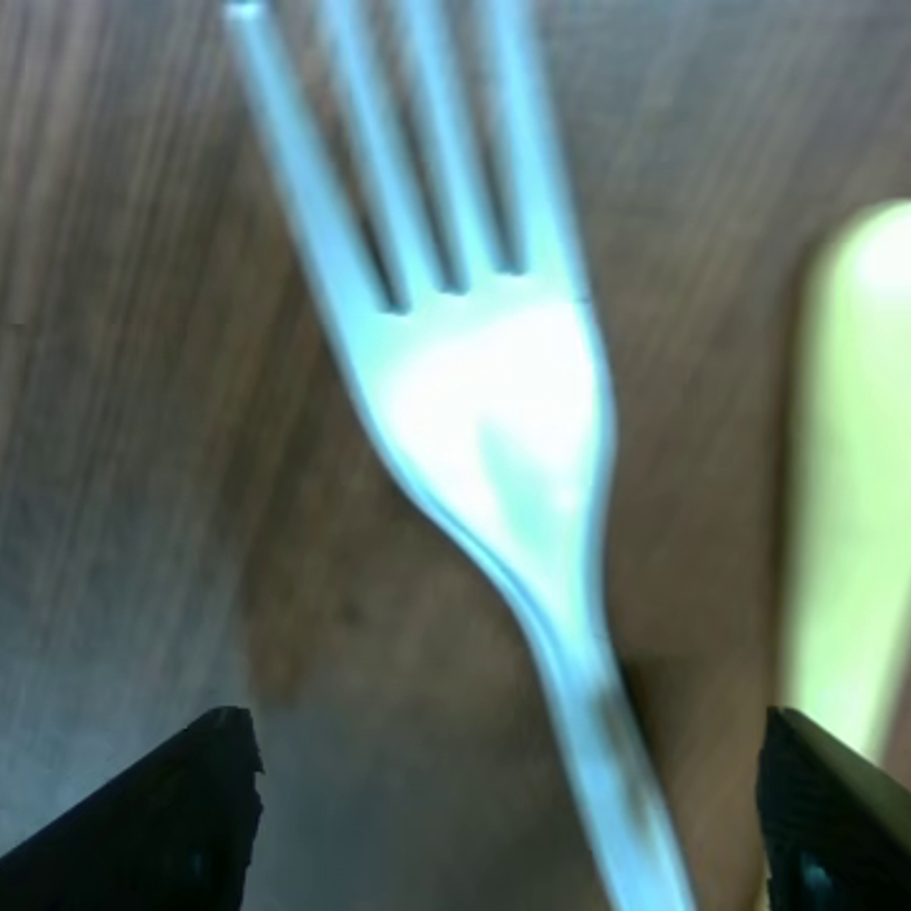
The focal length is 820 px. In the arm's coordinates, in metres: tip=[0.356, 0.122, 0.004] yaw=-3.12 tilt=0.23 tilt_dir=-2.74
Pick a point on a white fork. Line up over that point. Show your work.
White fork: pixel (474, 358)
Spot straight below the gripper: (477, 661)
Error right in the picture: about -0.001 m
Error up in the picture: about 0.042 m
Picture right, in the arm's axes = (cos(yaw), sin(yaw)) = (cos(-3.12), sin(-3.12)) = (-1.000, -0.022)
Picture up, in the arm's axes = (-sin(yaw), cos(yaw)) = (0.022, -1.000)
Move = error right * picture right + error up * picture up = -0.001 * (-1.000, -0.022) + 0.042 * (0.022, -1.000) = (0.002, -0.042) m
Goal = tip + move = (0.356, 0.122) + (0.002, -0.042) = (0.358, 0.080) m
Length of the move = sqrt(0.002^2 + (-0.042)^2) = 0.042 m
Lined up already (within 0.02 m)? 0.042 >= 0.02, so no
